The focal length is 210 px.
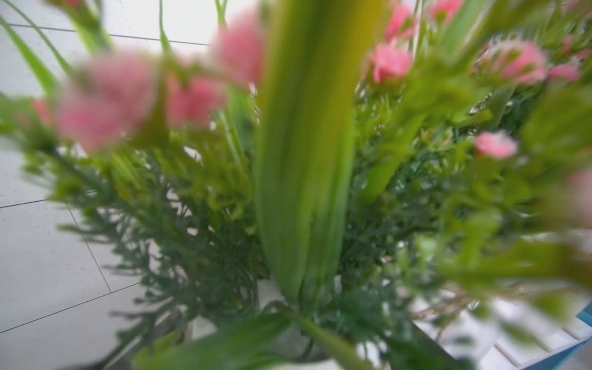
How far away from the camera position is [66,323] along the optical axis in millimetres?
245

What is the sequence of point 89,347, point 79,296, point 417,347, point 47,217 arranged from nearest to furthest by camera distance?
point 417,347 < point 47,217 < point 79,296 < point 89,347

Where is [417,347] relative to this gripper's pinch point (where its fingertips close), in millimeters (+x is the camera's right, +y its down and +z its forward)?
(45, 1, -22)

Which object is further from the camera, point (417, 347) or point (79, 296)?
point (79, 296)

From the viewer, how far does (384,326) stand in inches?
3.29

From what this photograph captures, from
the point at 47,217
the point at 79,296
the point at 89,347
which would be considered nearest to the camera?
the point at 47,217

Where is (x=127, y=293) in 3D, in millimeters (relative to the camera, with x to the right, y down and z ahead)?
(-209, 124, 268)

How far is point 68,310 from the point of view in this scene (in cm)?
24.1

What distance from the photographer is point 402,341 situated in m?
0.08

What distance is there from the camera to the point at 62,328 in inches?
9.60

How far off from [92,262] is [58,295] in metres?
0.05

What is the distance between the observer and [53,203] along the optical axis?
0.664ft

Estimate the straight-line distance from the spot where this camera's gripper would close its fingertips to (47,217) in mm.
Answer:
264

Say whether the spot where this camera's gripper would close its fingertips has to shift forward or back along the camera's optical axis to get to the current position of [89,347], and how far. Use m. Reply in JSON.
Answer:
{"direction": "forward", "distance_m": 0.171}

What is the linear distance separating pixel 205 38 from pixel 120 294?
30.4 cm

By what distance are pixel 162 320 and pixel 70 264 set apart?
0.24m

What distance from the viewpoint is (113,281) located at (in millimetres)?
255

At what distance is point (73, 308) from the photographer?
24.3 cm

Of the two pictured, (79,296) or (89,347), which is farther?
(89,347)

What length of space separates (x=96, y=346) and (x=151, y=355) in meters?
0.32

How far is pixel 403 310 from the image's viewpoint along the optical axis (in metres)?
0.09

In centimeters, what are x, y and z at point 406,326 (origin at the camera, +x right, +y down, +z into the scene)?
(4.6, 5.0, 8.1)

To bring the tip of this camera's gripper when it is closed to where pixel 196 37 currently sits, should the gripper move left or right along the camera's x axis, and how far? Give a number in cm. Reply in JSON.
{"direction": "left", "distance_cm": 9.2}

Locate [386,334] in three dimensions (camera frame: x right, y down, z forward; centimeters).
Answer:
(3.9, 5.3, 8.3)

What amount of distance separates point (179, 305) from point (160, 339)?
18 mm

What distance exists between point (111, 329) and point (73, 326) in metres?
0.04
